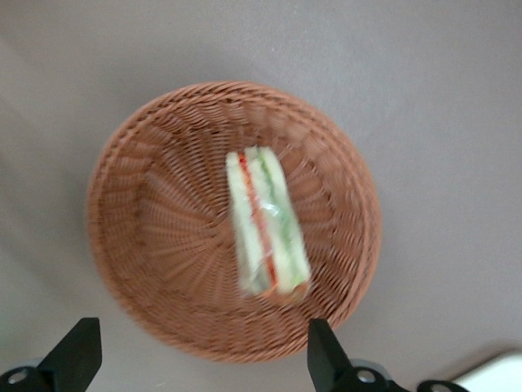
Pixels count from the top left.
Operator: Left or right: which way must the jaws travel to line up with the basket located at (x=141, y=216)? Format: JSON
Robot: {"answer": "left"}
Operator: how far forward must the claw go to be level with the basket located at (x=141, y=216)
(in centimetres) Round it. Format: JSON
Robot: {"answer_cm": 24}
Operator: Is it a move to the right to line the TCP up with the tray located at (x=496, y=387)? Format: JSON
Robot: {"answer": true}
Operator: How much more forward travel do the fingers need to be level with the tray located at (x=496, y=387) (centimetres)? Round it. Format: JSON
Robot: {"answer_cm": 21}
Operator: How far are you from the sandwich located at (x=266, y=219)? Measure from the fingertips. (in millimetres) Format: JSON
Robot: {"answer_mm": 151}
